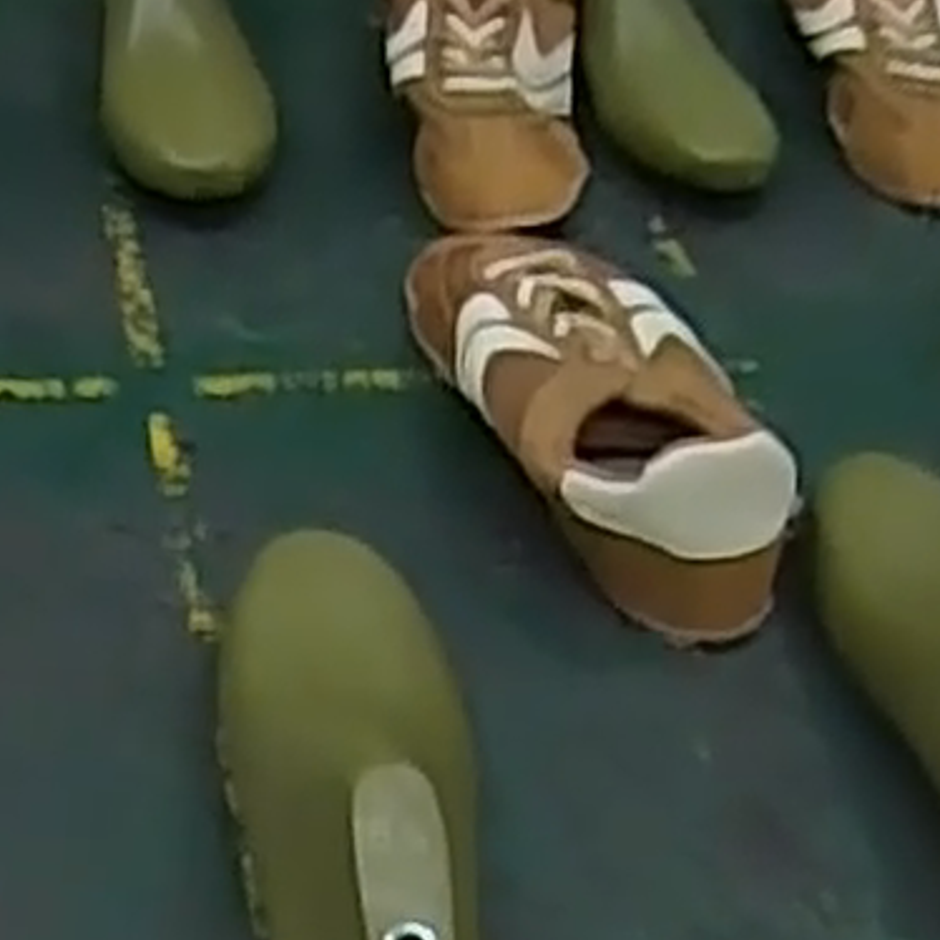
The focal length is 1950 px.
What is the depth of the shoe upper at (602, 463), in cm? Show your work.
Opposite edges: (450, 236), (751, 634)
True span ~ 20.1 cm
Apparent span = sqrt((751 - 450)**2 + (634 - 236)**2) = 499 px
Depth = focal length * true span / apparent span = 1950 * 20.1 / 499 = 78.5 cm
